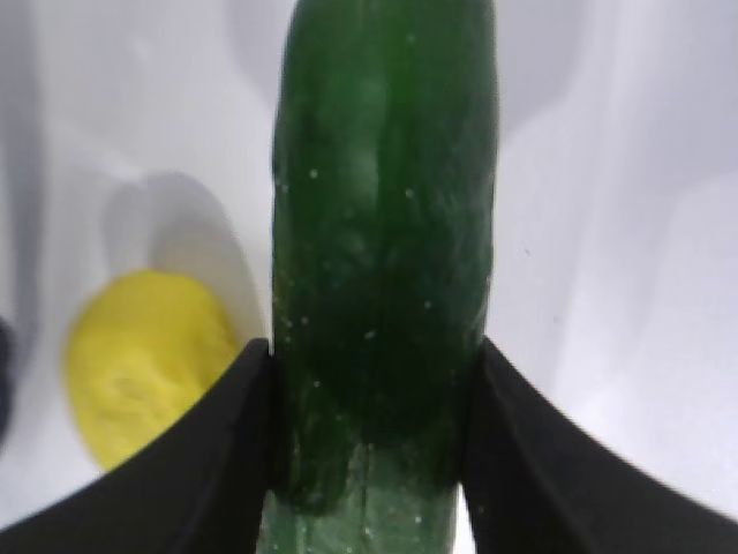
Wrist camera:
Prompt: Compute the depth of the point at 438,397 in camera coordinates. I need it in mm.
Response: approximately 98 millimeters

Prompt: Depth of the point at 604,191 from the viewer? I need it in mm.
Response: approximately 157 millimeters

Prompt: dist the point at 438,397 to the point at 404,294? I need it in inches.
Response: approximately 0.8 inches

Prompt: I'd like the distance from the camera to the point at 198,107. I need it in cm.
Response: approximately 16.2 centimeters

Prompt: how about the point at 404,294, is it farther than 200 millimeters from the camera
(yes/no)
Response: no

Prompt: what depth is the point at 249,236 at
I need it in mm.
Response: approximately 174 millimeters

